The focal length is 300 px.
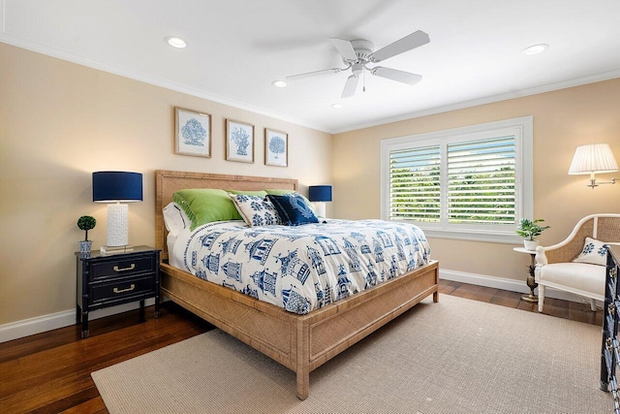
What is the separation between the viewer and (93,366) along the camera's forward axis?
2.02m

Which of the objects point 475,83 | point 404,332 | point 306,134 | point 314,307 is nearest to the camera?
point 314,307

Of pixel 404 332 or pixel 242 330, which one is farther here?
pixel 404 332

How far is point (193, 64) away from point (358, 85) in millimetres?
1822

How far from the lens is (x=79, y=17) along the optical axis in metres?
2.17

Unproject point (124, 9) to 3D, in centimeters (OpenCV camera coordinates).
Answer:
(-130, -138, 206)

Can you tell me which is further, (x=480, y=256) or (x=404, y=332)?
(x=480, y=256)

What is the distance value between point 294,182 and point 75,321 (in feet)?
10.4

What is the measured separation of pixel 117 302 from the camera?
2.62 metres

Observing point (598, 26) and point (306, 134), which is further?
point (306, 134)

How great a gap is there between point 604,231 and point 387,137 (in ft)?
9.50

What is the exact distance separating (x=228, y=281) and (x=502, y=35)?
2.94 m

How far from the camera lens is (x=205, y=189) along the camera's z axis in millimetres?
3307

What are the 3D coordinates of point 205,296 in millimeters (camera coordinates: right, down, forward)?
(-875, 749, 2480)

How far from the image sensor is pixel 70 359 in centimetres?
212

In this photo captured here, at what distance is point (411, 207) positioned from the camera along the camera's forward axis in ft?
15.2

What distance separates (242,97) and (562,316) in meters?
4.28

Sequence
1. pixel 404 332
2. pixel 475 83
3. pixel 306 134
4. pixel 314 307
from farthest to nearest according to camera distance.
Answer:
pixel 306 134 > pixel 475 83 > pixel 404 332 > pixel 314 307

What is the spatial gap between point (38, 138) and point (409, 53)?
3.36 m

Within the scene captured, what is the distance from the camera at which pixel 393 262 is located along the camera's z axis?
2.56 meters

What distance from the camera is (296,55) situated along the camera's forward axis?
9.03 feet

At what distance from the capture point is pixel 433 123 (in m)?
4.36

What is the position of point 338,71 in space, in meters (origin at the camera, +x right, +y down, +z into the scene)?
(0.26, -1.25, 2.72)
